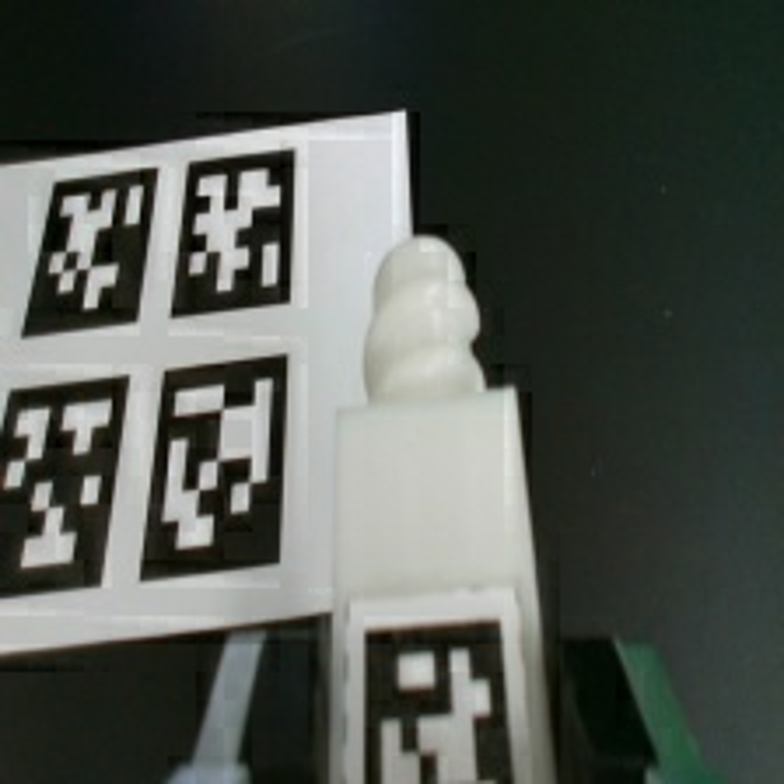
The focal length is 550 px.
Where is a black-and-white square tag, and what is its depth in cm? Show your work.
Location: (239, 218)
Opposite edges: (183, 232), (292, 232)
Size in pixels = 292 − 183 = 109 px
Physical size ≈ 4.6 cm
Depth = focal length × physical size ÷ size in pixels = 550 × 4.6 ÷ 109 = 23.2 cm
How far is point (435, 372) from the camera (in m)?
0.094
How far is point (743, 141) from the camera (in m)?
0.229
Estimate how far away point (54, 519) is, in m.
0.193
